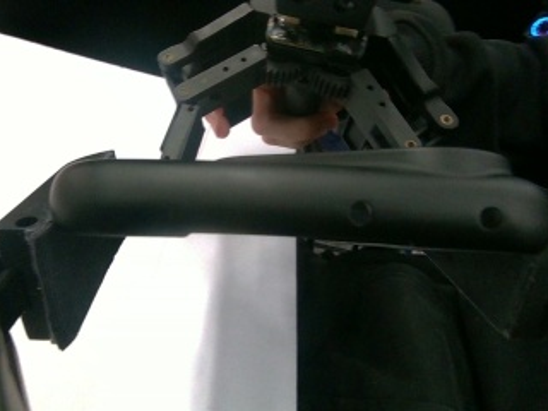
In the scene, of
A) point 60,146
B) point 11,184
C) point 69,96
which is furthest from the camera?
point 69,96

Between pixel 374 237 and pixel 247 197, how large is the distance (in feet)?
0.074

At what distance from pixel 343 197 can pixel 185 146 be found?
0.384ft

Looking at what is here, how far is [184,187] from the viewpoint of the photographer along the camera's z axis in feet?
0.206

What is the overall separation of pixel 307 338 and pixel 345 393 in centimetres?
4.2

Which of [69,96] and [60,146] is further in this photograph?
[69,96]

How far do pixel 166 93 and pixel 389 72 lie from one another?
356mm

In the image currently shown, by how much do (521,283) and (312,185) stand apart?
0.158 ft

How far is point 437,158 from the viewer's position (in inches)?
2.90

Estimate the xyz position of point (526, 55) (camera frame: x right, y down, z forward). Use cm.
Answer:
(22.4, -13.4, 34.7)

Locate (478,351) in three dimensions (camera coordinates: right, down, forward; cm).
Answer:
(15.1, 10.9, 28.6)

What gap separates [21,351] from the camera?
0.200m

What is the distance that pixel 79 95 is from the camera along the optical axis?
1.358 feet

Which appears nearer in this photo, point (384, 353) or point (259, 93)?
point (259, 93)

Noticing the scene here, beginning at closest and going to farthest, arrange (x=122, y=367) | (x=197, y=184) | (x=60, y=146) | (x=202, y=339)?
(x=197, y=184), (x=122, y=367), (x=202, y=339), (x=60, y=146)

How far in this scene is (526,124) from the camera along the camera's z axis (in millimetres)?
349

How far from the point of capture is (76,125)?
1.211ft

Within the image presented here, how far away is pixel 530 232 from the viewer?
0.064 meters

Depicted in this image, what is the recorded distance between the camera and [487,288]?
0.280 feet

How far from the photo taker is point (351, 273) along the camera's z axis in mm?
336

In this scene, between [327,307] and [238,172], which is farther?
[327,307]

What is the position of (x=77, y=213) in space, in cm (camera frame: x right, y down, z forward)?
(-3.5, 0.1, 6.3)

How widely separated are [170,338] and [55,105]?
0.987 ft
